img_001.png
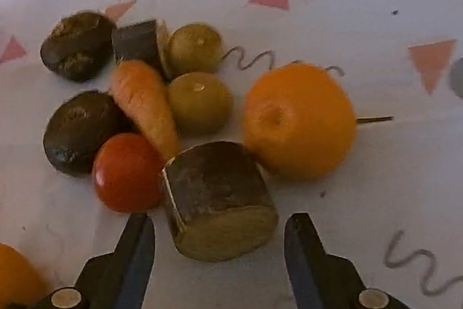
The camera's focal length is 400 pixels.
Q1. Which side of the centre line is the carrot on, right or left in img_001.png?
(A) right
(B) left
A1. (B)

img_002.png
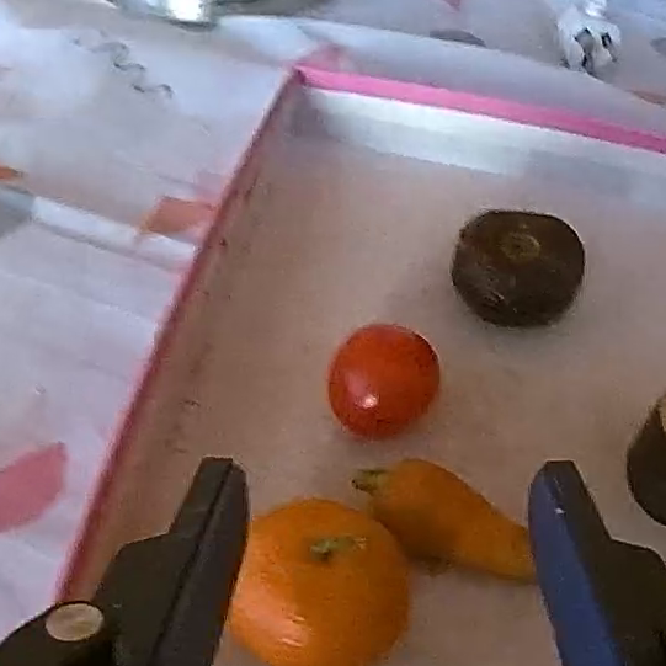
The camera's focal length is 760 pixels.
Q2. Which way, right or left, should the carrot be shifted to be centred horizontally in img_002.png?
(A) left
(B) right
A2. (A)

